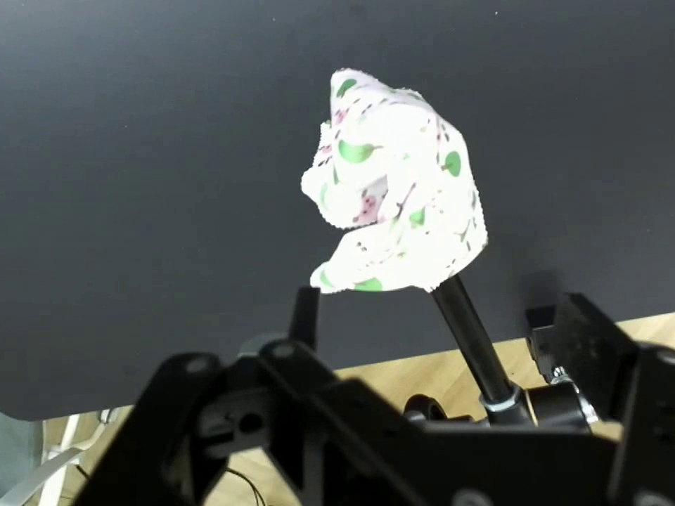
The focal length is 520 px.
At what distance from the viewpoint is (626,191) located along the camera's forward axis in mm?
491

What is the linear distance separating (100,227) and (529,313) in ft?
1.56

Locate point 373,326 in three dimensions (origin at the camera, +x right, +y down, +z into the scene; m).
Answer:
(0.042, 0.084, 0.590)

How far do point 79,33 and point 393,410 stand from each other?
50.8 cm

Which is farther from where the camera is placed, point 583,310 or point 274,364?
point 583,310

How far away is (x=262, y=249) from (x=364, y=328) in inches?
5.86

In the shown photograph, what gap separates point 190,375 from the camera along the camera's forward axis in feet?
0.35

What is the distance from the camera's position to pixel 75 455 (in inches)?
48.97

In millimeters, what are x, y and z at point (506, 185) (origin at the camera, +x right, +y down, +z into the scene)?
(164, -66, 499)

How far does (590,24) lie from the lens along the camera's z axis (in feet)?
1.41

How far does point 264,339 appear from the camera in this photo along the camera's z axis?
585 millimetres

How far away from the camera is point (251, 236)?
1.816 ft

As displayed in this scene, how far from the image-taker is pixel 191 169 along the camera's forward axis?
52.4 cm

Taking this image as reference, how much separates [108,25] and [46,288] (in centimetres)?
31.7

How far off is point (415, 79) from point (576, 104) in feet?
0.48

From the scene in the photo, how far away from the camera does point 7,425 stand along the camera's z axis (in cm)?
119.2

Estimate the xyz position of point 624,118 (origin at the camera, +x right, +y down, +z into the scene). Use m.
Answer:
(0.257, -0.121, 0.460)

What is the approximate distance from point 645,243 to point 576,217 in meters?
0.08

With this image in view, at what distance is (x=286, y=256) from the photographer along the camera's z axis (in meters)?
0.56

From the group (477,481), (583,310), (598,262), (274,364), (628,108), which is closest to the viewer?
(477,481)

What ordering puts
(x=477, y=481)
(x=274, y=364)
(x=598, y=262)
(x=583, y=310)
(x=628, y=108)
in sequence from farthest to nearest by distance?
(x=598, y=262) > (x=628, y=108) > (x=583, y=310) > (x=274, y=364) > (x=477, y=481)

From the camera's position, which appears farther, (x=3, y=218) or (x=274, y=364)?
(x=3, y=218)

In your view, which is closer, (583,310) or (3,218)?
(583,310)
